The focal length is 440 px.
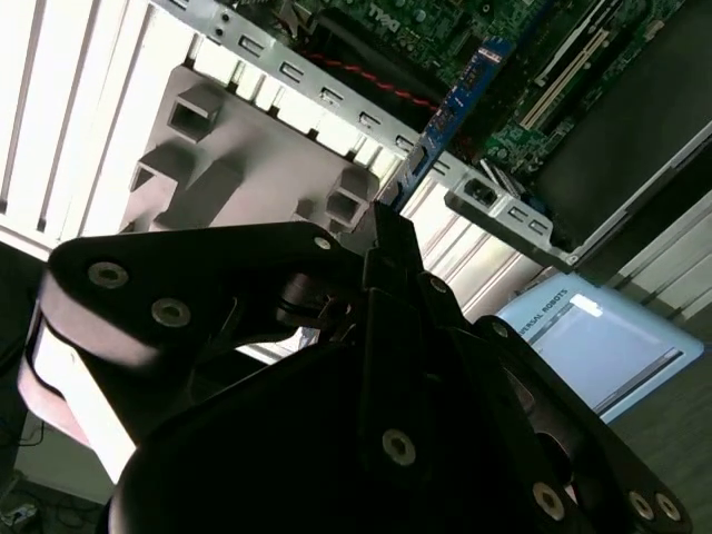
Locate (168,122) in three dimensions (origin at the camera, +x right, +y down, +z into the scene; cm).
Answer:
(-15.0, -11.4, 35.4)

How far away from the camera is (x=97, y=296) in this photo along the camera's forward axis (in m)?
0.072

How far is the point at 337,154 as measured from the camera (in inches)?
16.06

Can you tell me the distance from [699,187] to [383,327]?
233mm

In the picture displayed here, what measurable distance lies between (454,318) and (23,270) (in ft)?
5.880

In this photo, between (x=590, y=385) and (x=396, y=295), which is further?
(x=590, y=385)

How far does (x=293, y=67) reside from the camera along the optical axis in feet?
0.692

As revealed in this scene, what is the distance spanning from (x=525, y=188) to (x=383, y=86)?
0.212 m

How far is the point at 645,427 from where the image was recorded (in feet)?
6.094

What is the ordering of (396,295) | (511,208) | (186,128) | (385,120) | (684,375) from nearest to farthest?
(396,295), (385,120), (511,208), (186,128), (684,375)

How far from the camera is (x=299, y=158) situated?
405mm

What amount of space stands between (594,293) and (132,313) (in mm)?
449

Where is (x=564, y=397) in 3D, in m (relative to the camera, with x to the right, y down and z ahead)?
(0.051, 0.033, 0.107)

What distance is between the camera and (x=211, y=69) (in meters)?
0.373

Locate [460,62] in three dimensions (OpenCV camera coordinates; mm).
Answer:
(84, -159, 347)

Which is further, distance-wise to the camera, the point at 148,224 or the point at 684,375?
the point at 684,375

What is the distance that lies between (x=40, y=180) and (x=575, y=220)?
486 mm

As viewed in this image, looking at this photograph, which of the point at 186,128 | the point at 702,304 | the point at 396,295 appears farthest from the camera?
the point at 702,304

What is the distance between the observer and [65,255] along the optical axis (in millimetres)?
75

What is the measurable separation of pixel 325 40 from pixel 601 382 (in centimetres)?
49.3

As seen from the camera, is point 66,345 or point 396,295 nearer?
point 66,345

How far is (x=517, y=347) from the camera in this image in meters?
0.121

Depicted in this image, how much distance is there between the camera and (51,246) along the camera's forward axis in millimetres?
479
